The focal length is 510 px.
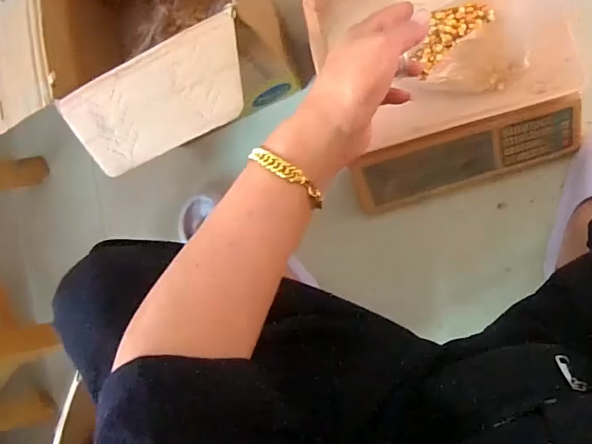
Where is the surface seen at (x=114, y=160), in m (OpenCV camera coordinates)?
(-0.188, -0.054, 0.491)

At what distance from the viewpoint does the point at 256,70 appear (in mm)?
598

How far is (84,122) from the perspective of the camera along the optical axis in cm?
48.1

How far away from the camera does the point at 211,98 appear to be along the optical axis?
462 millimetres

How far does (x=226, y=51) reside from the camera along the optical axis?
0.443m

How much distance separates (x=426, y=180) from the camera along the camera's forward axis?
2.235 feet

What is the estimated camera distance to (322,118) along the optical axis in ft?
0.992

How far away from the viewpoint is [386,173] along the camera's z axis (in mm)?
687

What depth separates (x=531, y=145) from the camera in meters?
0.634

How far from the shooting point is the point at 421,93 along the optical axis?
1.964 ft
